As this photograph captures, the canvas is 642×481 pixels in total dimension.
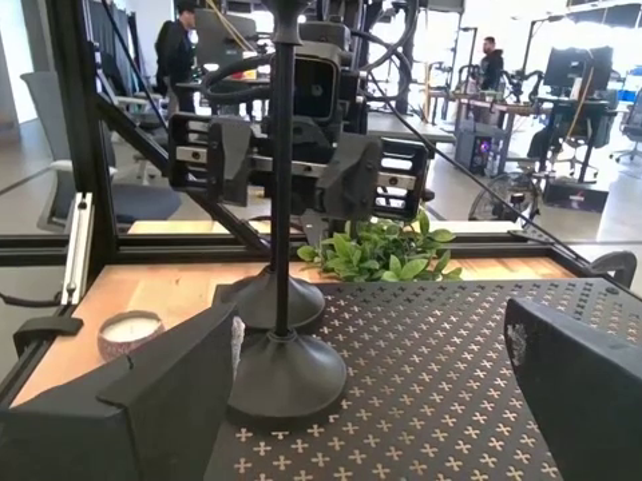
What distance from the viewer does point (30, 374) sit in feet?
1.355

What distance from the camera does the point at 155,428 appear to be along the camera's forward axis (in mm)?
67

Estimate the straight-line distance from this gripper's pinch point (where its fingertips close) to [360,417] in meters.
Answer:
0.111

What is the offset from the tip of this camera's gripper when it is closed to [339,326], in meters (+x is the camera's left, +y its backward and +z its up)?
(0.003, -0.161, -0.035)

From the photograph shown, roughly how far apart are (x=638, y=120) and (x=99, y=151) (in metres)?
5.306

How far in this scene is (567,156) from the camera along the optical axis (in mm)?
4321

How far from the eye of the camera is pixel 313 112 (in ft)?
1.035

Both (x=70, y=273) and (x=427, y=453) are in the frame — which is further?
(x=70, y=273)

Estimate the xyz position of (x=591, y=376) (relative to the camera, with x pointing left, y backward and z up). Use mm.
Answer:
(-48, -74, -24)

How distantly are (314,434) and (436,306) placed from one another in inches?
5.62

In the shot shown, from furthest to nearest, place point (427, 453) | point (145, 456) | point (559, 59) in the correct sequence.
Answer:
point (559, 59) > point (427, 453) > point (145, 456)

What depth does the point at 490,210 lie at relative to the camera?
2.858 meters

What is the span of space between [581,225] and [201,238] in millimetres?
3680

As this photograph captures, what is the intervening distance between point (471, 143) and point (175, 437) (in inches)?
184.38

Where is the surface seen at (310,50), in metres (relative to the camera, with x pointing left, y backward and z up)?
(0.007, -0.301, 0.133)

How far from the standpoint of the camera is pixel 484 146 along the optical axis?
435.7 centimetres

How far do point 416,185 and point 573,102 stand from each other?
4390 mm

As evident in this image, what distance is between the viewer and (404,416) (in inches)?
7.88

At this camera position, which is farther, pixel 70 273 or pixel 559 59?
pixel 559 59

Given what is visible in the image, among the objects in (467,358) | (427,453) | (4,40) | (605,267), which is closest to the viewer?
(427,453)

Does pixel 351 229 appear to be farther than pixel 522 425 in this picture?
Yes

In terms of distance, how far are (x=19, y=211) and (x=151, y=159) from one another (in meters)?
3.299

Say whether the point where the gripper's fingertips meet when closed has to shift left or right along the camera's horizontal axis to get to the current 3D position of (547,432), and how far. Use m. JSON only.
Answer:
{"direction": "right", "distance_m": 0.033}

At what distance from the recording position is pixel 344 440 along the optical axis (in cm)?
18.7

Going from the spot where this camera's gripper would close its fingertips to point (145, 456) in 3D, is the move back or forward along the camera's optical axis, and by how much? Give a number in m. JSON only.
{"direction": "back", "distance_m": 0.044}

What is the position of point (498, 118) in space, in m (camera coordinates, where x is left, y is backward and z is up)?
(-1.776, -4.266, 1.226)

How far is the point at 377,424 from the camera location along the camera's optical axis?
19.7 centimetres
